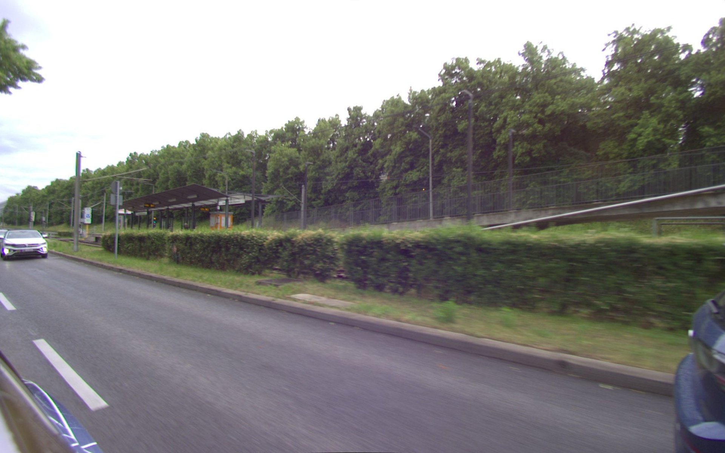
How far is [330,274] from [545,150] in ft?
102

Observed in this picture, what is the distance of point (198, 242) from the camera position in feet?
45.2

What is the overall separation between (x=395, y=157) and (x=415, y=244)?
3527 centimetres

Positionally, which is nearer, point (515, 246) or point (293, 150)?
point (515, 246)

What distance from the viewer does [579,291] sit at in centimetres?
563

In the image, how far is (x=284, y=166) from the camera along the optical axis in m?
56.4

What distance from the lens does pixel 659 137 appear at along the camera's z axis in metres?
27.6

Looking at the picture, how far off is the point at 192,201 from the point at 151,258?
1382 cm

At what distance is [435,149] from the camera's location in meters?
40.3

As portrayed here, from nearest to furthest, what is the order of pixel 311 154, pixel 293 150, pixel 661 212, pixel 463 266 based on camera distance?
1. pixel 463 266
2. pixel 661 212
3. pixel 311 154
4. pixel 293 150

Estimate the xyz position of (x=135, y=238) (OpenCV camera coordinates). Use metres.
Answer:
(-10.83, 0.62, 18.43)

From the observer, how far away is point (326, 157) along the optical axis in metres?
55.1

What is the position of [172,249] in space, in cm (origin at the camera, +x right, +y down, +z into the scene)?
(-755, 96, 1541)

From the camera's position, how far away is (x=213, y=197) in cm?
2740

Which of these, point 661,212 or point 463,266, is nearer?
point 463,266

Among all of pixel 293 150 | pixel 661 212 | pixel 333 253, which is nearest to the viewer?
pixel 333 253

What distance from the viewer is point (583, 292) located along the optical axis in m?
5.63

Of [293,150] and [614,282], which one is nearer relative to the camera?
[614,282]

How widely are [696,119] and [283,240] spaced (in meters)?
33.3

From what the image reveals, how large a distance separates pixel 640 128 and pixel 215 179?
61.7 meters

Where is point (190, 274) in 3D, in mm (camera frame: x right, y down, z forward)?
(-4956, 1424, 11203)

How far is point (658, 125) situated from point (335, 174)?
1268 inches

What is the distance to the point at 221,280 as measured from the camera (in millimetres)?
9938
